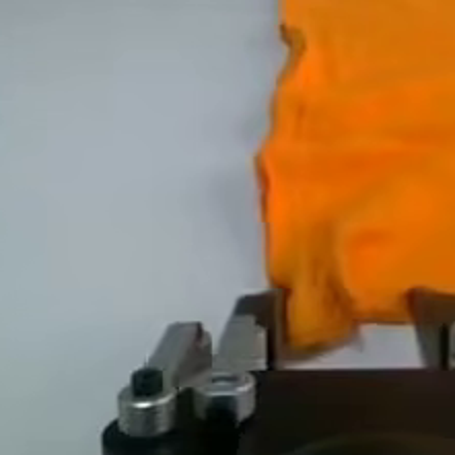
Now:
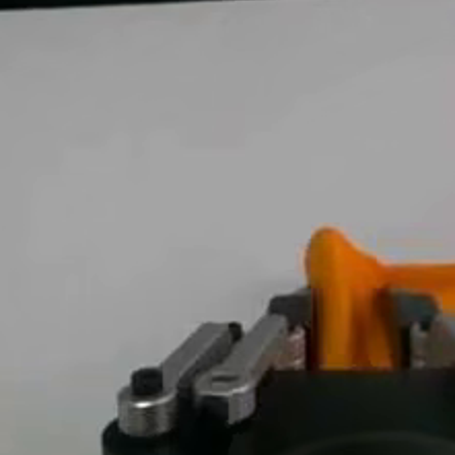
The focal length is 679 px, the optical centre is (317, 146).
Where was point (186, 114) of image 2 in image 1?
[243, 7]
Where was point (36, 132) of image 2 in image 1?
[145, 13]
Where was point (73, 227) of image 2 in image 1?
[168, 53]
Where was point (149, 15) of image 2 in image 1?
out of view
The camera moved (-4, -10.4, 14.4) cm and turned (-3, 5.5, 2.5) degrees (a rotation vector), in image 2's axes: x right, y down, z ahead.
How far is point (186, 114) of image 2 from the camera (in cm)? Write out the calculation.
Same point in image 1: (243, 7)
Lens distortion: small
With the camera's turn undone = (243, 7) rotated by (3, -5.5, -2.5) degrees = (168, -28)
Shift in y = -28 − 114 = -142 px
Pixels from centre = -28 − 146 = -174 px
Depth = (focal length × move down − pixels from centre × move ahead) / shift = (679 × (-10.4) − (-174) × 14.4) / (-142) = (-7061.6 − (-2505.6)) / (-142) = -4556 / (-142) = 32.1 cm
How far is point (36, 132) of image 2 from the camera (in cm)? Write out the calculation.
Same point in image 1: (145, 13)
Lens distortion: small
With the camera's turn undone = (145, 13) rotated by (3, -5.5, -2.5) degrees = (64, -20)
Shift in y = -20 − 132 = -152 px
Pixels from centre = -20 − 146 = -166 px
Depth = (focal length × move down − pixels from centre × move ahead) / shift = (679 × (-10.4) − (-166) × 14.4) / (-152) = (-7061.6 − (-2390.4)) / (-152) = -4671.2 / (-152) = 30.7 cm
